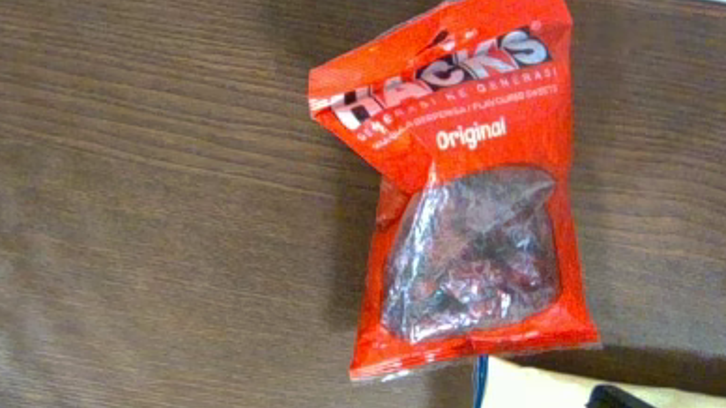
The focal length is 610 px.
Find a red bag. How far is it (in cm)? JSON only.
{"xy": [442, 102], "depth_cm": 22.5}
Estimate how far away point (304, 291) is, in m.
0.29
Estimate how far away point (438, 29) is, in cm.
22.9
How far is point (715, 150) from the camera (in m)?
0.27
